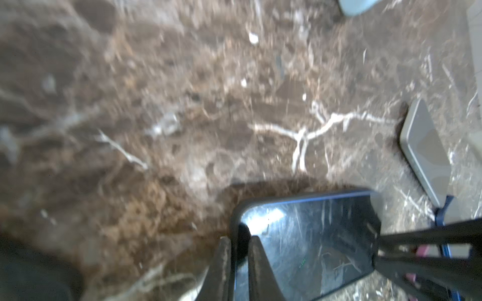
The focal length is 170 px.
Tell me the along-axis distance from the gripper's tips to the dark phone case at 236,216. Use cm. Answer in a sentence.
The dark phone case at 236,216 is 0.7 centimetres ahead.

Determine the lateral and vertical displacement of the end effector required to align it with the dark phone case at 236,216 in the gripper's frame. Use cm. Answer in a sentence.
Adjust 0.1 centimetres to the left and 1.5 centimetres up.

